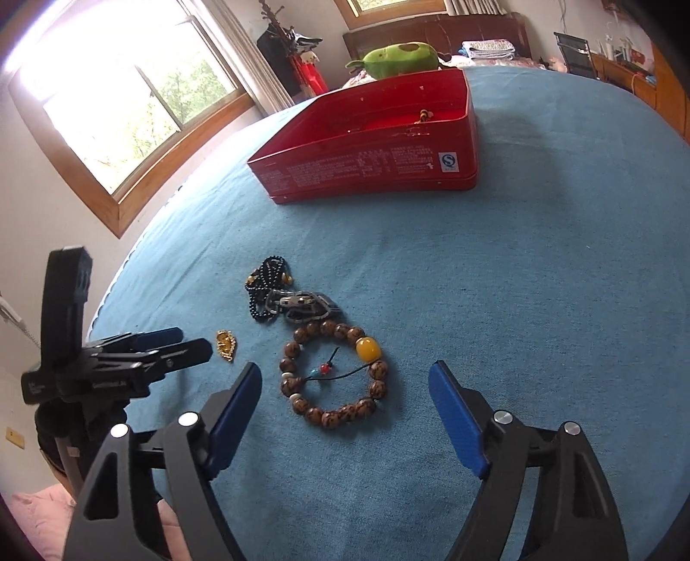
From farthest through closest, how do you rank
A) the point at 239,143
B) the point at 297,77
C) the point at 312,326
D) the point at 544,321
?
the point at 297,77 > the point at 239,143 > the point at 312,326 > the point at 544,321

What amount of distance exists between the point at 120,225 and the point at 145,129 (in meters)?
0.677

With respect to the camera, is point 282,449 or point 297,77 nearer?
point 282,449

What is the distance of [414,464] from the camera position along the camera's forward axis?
0.387 ft

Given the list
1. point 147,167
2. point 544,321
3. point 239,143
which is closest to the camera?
point 544,321

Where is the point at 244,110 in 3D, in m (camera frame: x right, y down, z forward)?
(-0.779, -1.436, 1.590)

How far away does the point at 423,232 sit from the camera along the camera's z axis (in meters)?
0.199

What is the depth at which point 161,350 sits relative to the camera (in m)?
0.147

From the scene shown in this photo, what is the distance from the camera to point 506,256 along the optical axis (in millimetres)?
159

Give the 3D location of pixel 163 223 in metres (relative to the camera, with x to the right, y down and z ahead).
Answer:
(-0.463, -0.183, 0.548)

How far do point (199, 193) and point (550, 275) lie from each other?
26.57 inches

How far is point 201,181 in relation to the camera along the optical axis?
0.597 metres

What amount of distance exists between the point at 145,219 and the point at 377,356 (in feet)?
5.197

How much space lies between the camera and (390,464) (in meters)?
0.123

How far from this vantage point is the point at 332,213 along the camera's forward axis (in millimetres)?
258

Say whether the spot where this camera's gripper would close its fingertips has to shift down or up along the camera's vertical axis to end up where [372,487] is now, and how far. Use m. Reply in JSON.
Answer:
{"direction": "down", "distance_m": 0.070}

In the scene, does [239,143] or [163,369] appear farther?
[239,143]

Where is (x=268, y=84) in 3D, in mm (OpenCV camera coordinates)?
(-601, -1674, 1555)

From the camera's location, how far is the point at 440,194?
0.215 m

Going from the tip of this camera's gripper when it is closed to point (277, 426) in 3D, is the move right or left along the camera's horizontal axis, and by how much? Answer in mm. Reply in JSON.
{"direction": "left", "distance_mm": 46}

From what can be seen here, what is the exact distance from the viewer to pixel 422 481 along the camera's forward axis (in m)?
0.111

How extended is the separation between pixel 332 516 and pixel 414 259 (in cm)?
18.1

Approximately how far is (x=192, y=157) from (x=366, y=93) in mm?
1526

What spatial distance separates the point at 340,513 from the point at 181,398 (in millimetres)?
182

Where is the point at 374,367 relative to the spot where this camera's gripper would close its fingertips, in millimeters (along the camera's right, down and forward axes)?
(16, 5, 19)

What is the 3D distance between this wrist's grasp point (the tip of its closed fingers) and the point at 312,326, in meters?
0.060
